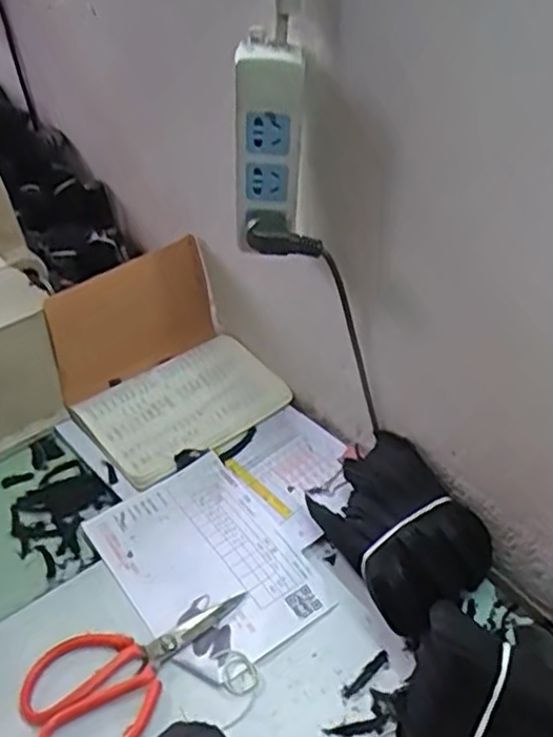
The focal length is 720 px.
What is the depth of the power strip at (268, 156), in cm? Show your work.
Edges: (250, 35), (248, 252)
Physical span ≈ 17.2 cm
Span in pixels = √((250 - 248)² + (252 - 35)²) = 217 px
Distance = focal length · physical span / span in pixels = 720 · 17.2 / 217 = 57.1 cm
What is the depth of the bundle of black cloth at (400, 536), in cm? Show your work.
Edges: (344, 459), (463, 593)
Physical span ≈ 16.1 cm
Span in pixels = √((463 - 344)² + (593 - 459)²) = 179 px
Distance = focal length · physical span / span in pixels = 720 · 16.1 / 179 = 64.8 cm
